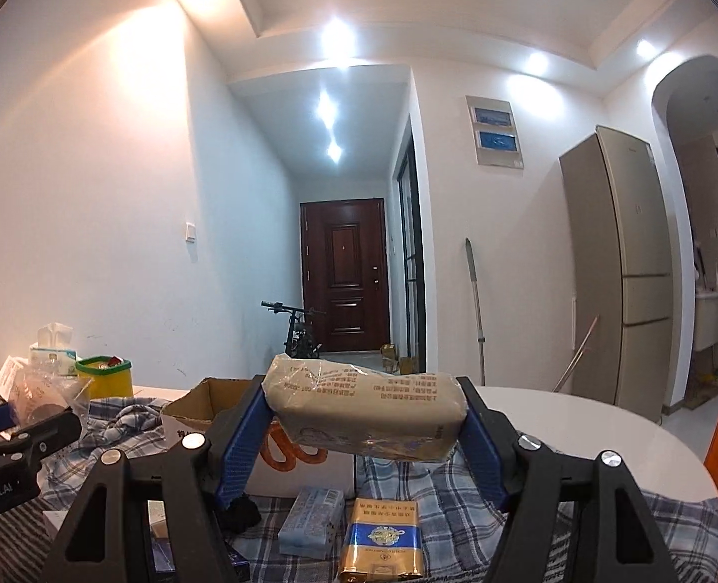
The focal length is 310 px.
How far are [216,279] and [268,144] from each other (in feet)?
5.80

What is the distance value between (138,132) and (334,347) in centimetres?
377.4

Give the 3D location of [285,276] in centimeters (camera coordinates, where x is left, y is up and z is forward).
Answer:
(83.2, 17.0, 344.8)

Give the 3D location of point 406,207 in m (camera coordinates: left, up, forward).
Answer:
(-0.479, 0.847, 3.010)

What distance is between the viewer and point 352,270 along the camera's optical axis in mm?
4304

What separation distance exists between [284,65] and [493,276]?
190.1cm

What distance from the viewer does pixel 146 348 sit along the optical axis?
99.6 centimetres

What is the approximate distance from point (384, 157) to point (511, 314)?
8.265 feet

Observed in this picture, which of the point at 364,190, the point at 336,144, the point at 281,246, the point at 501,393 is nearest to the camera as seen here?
the point at 501,393

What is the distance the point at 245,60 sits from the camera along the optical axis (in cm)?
149.9

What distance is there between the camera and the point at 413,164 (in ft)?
8.23

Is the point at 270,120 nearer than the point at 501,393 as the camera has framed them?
No

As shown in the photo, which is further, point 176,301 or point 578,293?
point 578,293

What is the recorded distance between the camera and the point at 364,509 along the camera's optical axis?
201 mm

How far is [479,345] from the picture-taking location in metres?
1.59

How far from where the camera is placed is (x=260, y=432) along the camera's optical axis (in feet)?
0.30

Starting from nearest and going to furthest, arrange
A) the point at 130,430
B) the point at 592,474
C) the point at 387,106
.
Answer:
1. the point at 592,474
2. the point at 130,430
3. the point at 387,106

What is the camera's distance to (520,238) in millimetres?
1596

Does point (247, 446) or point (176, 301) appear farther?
point (176, 301)

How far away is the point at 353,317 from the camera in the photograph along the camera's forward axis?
431.3cm

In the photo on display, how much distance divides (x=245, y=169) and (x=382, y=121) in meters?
1.28

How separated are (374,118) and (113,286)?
2416 millimetres

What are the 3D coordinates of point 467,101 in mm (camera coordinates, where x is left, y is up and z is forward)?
(-681, 1204, 1593)
